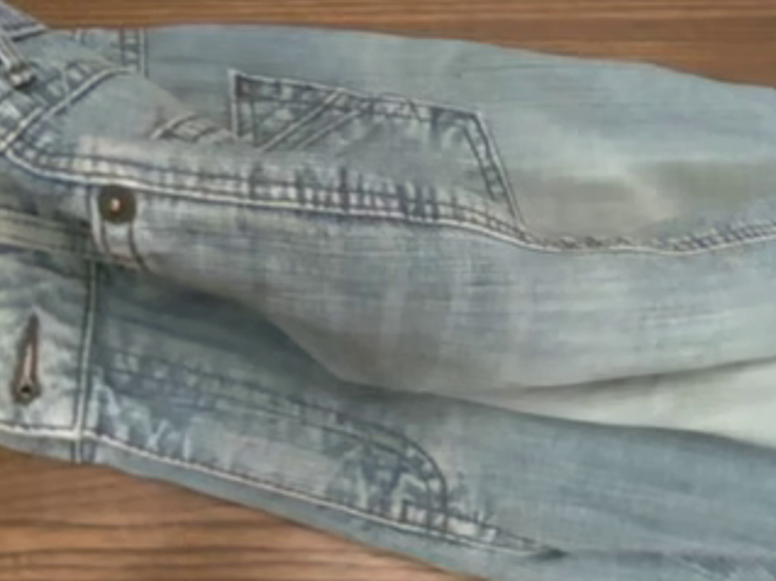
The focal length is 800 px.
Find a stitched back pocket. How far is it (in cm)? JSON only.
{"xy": [408, 135], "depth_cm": 34.0}
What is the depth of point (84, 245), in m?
0.28
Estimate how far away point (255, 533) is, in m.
0.31
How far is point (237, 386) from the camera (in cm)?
28.3
